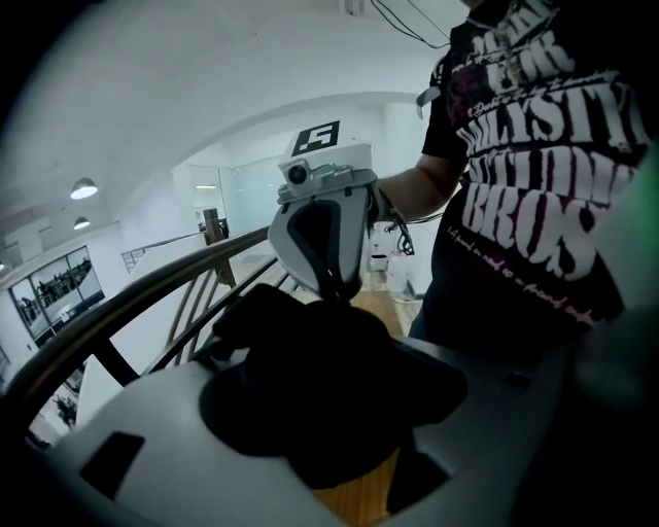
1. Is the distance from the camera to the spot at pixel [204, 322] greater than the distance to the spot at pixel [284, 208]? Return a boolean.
True
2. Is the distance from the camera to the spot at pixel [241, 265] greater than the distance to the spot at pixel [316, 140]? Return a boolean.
True
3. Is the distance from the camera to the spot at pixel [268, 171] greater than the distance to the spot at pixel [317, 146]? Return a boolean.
True
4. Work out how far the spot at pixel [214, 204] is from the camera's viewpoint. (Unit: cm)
318.1
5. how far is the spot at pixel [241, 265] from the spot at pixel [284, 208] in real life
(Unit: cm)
376.2
